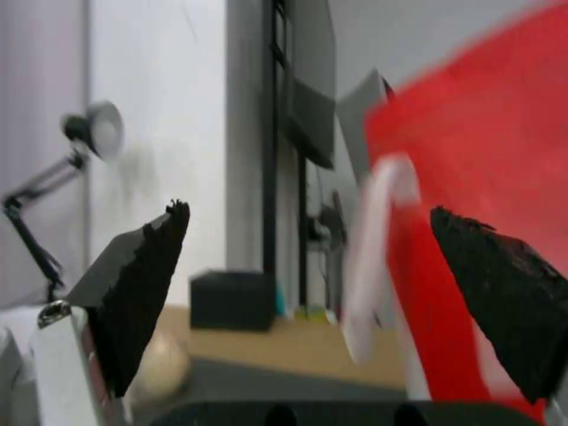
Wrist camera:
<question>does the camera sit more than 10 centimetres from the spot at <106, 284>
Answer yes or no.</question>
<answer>no</answer>
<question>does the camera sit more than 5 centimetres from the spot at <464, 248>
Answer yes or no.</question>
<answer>yes</answer>
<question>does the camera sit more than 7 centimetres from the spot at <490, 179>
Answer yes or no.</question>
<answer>yes</answer>
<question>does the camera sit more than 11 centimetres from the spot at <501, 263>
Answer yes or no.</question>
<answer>no</answer>
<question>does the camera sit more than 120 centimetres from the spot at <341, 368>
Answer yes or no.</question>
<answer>no</answer>
